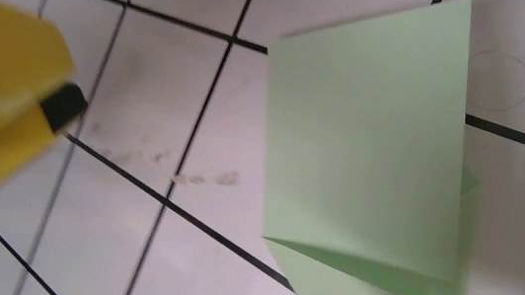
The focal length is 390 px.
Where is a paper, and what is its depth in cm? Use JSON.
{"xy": [367, 94], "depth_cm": 17.3}
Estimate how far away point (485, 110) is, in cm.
15.5
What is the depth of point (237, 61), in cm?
21.4
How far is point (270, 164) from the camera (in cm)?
19.8
